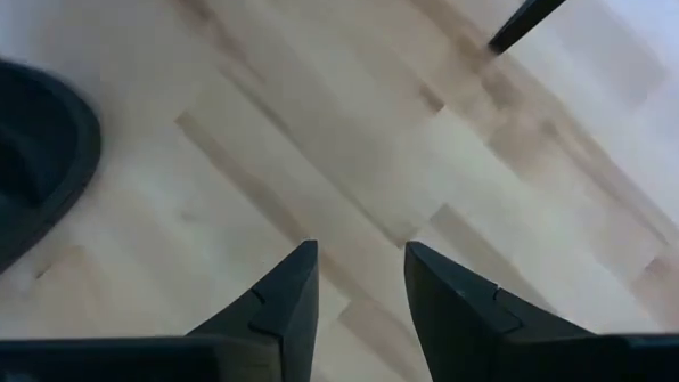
The image puts point column 548, row 287 at a depth of 24.3 cm.
Point column 423, row 35 lies at roughly 24.6 cm from the camera.
Relative to the camera, point column 452, row 106 sits at a depth of 24.5 cm.
Between point column 483, row 250 and point column 139, row 61, the distance is 24.7 cm.
A string stretched from point column 548, row 287 to point column 423, row 35 would measure 18.4 cm.
From where the picture was taken, point column 179, row 192 is about 22.7 cm away.
The actual distance between point column 452, row 106 and point column 179, row 192 is close to 18.1 cm.
In camera coordinates, point column 483, row 250 has a depth of 24.1 cm.
